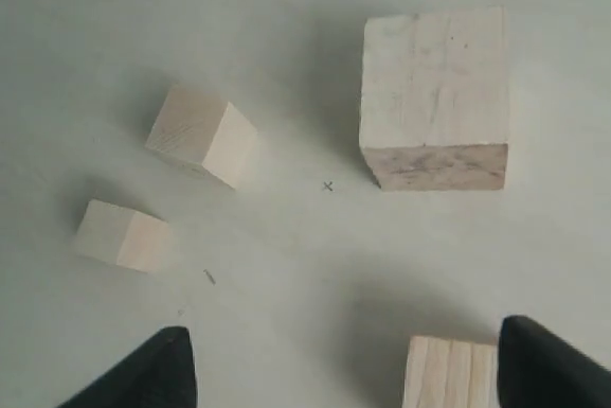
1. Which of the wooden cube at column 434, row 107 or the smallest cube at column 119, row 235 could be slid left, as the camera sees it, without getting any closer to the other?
the smallest cube
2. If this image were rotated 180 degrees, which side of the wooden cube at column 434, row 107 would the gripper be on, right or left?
right
